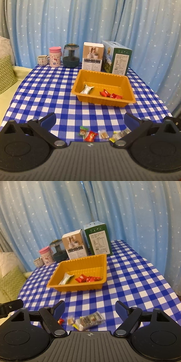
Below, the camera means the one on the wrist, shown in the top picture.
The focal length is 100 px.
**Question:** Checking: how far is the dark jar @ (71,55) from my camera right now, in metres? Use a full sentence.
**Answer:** The dark jar @ (71,55) appears at a camera distance of 0.696 metres.

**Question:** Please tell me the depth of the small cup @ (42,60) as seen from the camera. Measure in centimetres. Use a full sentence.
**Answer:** From the lens, the small cup @ (42,60) is about 69.4 centimetres away.

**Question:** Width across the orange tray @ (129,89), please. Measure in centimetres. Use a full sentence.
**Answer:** Side to side, the width of the orange tray @ (129,89) is about 27.5 centimetres.

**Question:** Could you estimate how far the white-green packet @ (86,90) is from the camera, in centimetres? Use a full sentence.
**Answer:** The estimated depth of the white-green packet @ (86,90) from the camera is 49.7 centimetres.

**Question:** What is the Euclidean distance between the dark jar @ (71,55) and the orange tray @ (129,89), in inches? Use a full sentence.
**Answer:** In the real scene, the dark jar @ (71,55) and the orange tray @ (129,89) are separated by 17.8 inches, point to point.

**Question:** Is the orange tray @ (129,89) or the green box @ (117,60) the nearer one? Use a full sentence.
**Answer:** Depth-wise, of the orange tray @ (129,89) and the green box @ (117,60), the nearer is the orange tray.

